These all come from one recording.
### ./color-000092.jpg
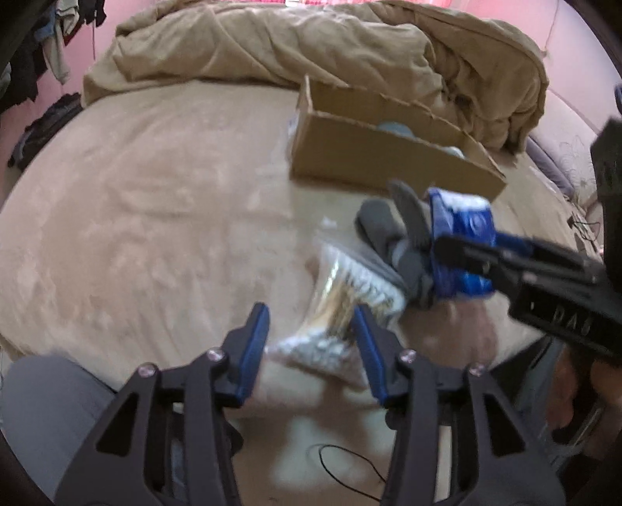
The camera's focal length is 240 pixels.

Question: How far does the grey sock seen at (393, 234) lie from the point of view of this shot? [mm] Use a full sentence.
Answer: Seen from the camera, the grey sock seen at (393, 234) lies at a depth of 171 mm.

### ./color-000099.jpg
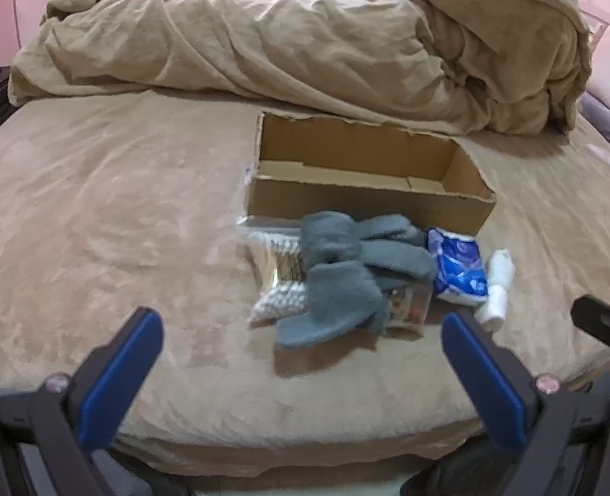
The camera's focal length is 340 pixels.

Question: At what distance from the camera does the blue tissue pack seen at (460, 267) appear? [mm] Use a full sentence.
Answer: The picture puts the blue tissue pack seen at (460, 267) at a depth of 278 mm.

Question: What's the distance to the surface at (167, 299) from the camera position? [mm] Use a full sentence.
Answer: The camera depth at the surface at (167, 299) is 271 mm.

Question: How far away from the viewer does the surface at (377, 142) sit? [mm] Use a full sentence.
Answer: In camera coordinates, the surface at (377, 142) has a depth of 386 mm.

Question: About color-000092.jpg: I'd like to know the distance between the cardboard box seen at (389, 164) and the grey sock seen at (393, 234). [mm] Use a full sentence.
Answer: The grey sock seen at (393, 234) lies at a distance from the cardboard box seen at (389, 164) of about 72 mm.

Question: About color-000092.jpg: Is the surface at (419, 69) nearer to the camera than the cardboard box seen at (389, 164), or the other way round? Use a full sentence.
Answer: When the cardboard box seen at (389, 164) and the surface at (419, 69) are compared by distance to the camera, the closer is the cardboard box seen at (389, 164).

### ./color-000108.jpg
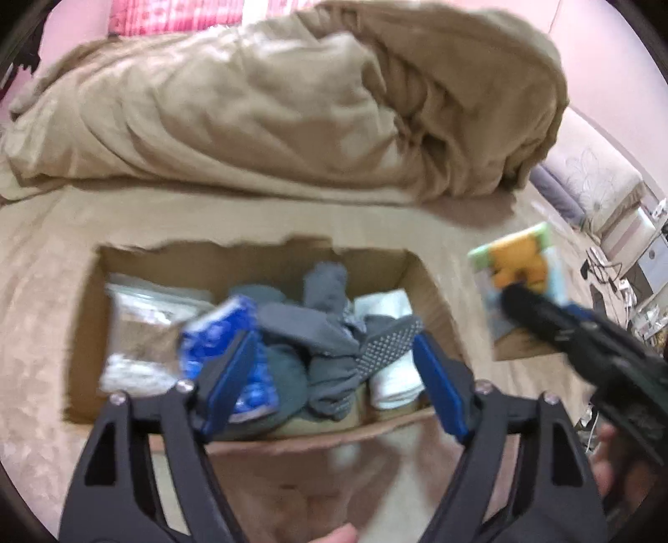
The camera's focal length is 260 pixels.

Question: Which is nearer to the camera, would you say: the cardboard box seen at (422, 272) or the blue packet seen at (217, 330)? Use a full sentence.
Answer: Out of the cardboard box seen at (422, 272) and the blue packet seen at (217, 330), closest to the camera is the blue packet.

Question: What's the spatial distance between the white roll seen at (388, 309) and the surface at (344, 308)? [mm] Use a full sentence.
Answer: The distance of the white roll seen at (388, 309) from the surface at (344, 308) is about 40 mm.

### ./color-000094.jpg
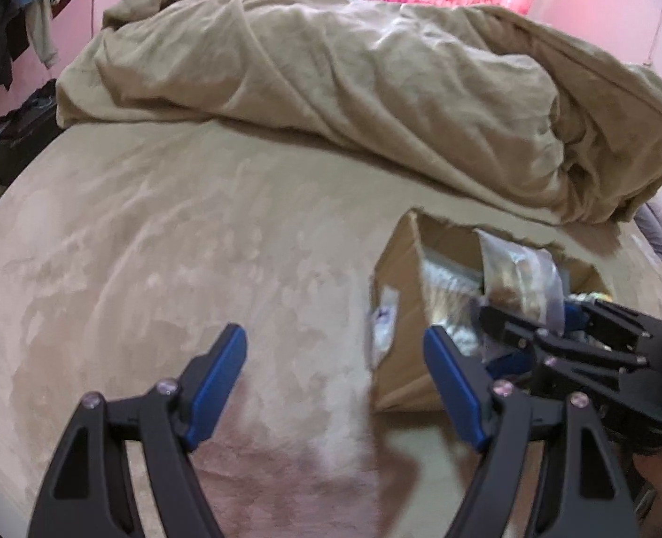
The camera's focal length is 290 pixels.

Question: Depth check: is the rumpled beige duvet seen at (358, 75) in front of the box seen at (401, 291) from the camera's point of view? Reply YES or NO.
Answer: NO

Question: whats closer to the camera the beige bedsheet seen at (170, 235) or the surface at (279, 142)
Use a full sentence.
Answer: Between the beige bedsheet seen at (170, 235) and the surface at (279, 142), the one more in the foreground is the beige bedsheet seen at (170, 235).

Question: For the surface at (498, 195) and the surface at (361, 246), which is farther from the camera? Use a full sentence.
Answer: Ranking the surface at (498, 195) and the surface at (361, 246) by depth, the farther comes out as the surface at (498, 195).

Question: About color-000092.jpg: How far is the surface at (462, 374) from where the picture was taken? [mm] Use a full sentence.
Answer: Looking through the camera, the surface at (462, 374) is about 67 mm away.

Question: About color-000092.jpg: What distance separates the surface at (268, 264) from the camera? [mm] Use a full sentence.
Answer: The surface at (268, 264) appears at a camera distance of 168 mm.

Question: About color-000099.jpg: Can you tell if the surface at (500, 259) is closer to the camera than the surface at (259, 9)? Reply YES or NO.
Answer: YES

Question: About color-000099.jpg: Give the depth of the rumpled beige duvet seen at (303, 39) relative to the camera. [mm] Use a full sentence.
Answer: The depth of the rumpled beige duvet seen at (303, 39) is 454 mm.

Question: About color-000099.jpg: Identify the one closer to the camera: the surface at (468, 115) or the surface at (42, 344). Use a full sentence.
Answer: Between the surface at (468, 115) and the surface at (42, 344), the one more in the foreground is the surface at (42, 344).

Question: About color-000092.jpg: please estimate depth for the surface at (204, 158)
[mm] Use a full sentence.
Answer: Along the camera's viewing axis, the surface at (204, 158) is 215 mm out.

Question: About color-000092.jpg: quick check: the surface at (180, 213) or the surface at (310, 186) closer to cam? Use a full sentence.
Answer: Of the surface at (310, 186) and the surface at (180, 213), the one nearer the lens is the surface at (180, 213).

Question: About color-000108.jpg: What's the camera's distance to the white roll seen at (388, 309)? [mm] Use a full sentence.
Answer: In camera coordinates, the white roll seen at (388, 309) has a depth of 189 mm.

